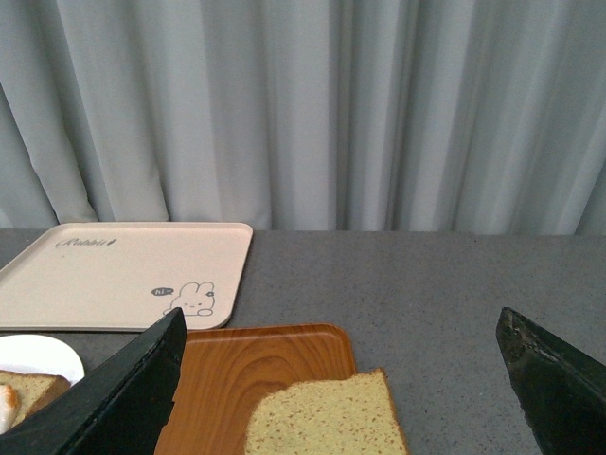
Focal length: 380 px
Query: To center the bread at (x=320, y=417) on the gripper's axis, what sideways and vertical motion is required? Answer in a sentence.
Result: In the gripper's frame, pointing the fingers straight at the bread at (x=320, y=417) calls for a shift of 0.3 inches to the right and 10.2 inches down.
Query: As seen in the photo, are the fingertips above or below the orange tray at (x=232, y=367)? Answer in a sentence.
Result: The fingertips appear above the orange tray at (x=232, y=367) in the photo.
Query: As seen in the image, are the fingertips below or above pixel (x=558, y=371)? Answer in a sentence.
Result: The fingertips appear above pixel (x=558, y=371) in the image.
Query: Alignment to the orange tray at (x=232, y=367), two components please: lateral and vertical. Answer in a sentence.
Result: Translate 3.6 inches to the left and 11.2 inches down.
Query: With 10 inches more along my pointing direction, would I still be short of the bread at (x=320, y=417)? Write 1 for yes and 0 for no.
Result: 0
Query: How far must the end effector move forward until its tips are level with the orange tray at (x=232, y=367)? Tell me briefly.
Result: Approx. 8.7 inches.
